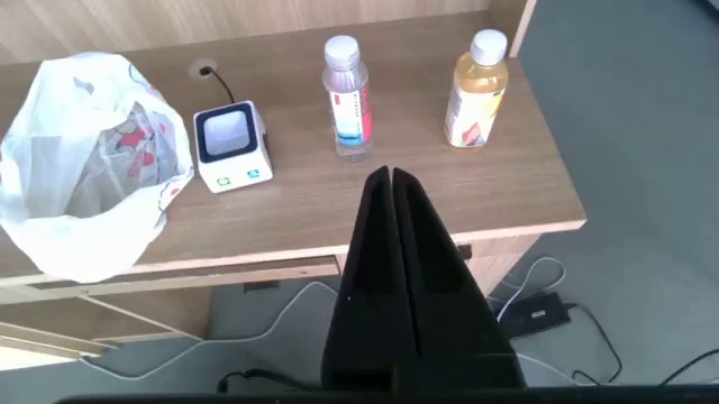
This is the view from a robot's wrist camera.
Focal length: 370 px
**Question:** How far into the scene is the shopping bag at pixel (84, 157), counting from the camera?
**Answer:** 0.585 meters

**Question:** Which of pixel (133, 265) and pixel (297, 363) is at the greater distance from the camera?
**Answer:** Pixel (297, 363)

**Question:** At what distance from the camera does the yellow-drink bottle at pixel (474, 92) appear?
**Answer:** 0.462 meters

**Question:** Is the scanner at pixel (233, 146) nearer the camera than pixel (660, 38), or is it the reverse?
**Answer:** The scanner at pixel (233, 146)

**Question:** How do pixel (191, 46) and pixel (89, 271) compare, which is closer to the camera?
**Answer:** Pixel (89, 271)

**Question:** Depth to pixel (149, 324), please.
**Answer:** 1.048 meters

**Question:** What's the depth of pixel (301, 271) in this frame?
**Answer:** 0.643 meters

